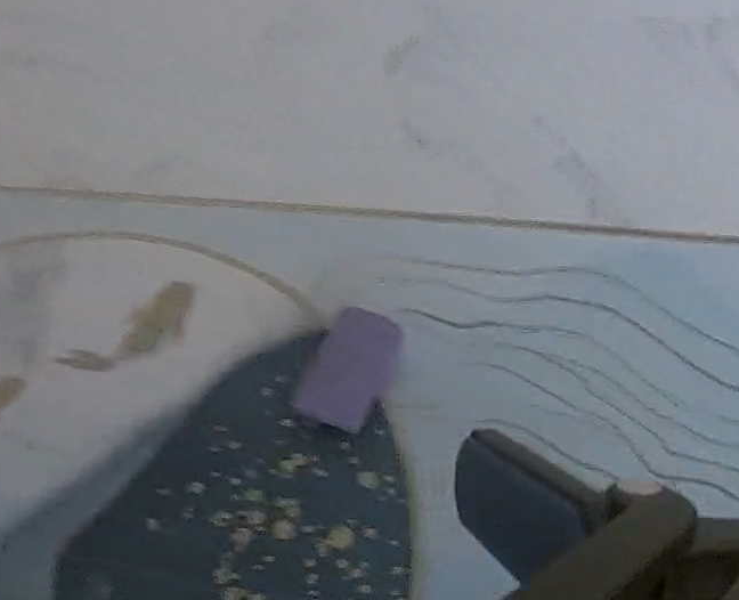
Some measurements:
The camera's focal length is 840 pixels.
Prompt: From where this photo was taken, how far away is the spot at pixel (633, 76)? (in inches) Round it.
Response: ~14 in

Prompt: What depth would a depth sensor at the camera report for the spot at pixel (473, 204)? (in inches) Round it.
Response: ~12 in

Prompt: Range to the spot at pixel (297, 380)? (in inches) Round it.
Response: ~11 in

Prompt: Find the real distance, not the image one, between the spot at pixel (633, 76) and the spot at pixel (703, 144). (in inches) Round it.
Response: ~2 in

